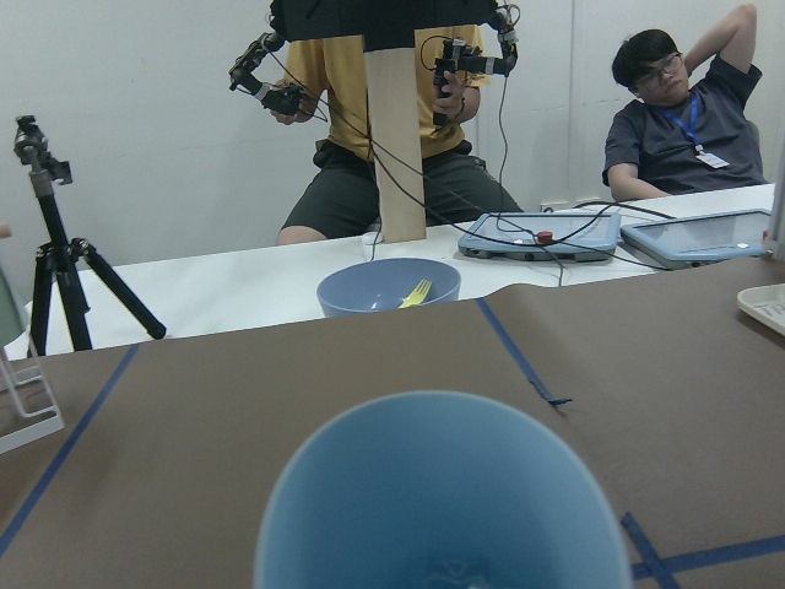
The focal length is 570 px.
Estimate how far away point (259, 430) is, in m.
0.47
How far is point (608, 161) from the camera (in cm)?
187.1
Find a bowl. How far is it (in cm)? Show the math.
Position in the image: (369, 287)
Opposite edges: (318, 294), (459, 274)
Size in pixels = √((459 - 318)² + (294 - 274)²) = 142 px
Physical size ≈ 19.5 cm
Distance from the camera = focal length · physical size / size in pixels = 570 · 19.5 / 142 = 78.3 cm
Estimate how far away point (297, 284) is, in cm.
106.5
